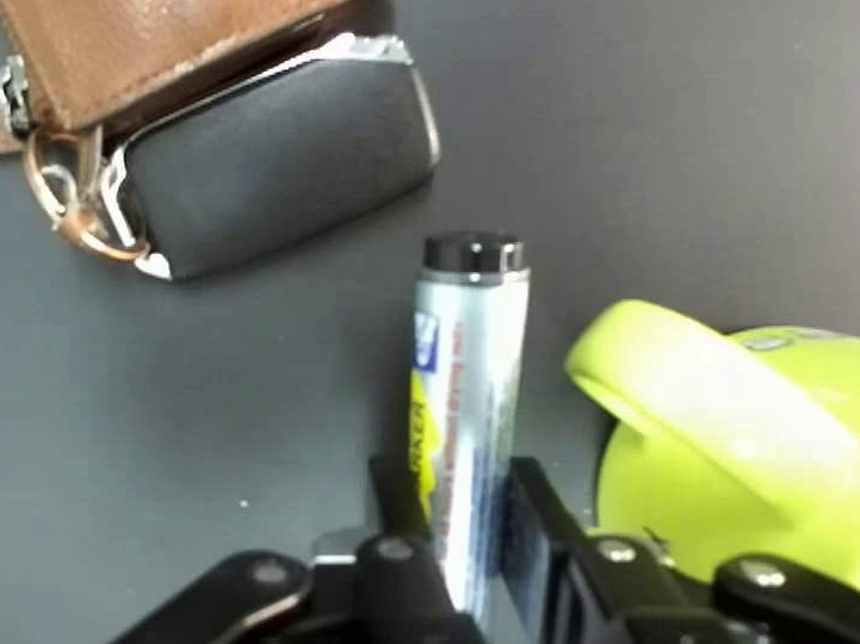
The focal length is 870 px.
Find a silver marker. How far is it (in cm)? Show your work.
Location: (472, 377)
Endpoints: (410, 423), (513, 431)
Span in the image = √((513 - 410)² + (431 - 423)²) = 103 px
True span ≈ 1.9 cm
Depth = focal length × true span / span in the image = 870 × 1.9 / 103 = 16.0 cm
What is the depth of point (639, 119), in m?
0.204
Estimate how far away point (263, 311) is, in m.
0.213
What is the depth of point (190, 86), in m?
0.179
